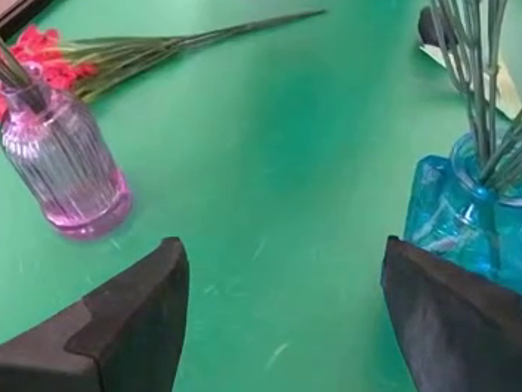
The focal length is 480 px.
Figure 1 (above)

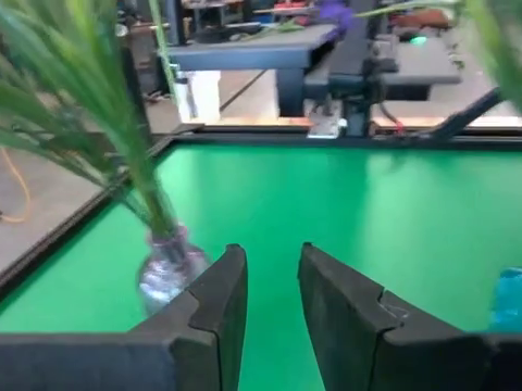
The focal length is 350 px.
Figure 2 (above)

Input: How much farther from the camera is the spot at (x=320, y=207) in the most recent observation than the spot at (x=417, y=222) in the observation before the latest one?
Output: 258 mm
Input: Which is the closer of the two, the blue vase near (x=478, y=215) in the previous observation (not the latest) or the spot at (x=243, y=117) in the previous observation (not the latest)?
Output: The blue vase near (x=478, y=215) in the previous observation (not the latest)
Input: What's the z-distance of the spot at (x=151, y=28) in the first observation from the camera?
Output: 515 mm
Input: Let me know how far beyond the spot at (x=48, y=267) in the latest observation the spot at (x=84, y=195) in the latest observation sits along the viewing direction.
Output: 1889 mm
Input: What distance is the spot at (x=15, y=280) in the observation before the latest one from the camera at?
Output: 338 mm
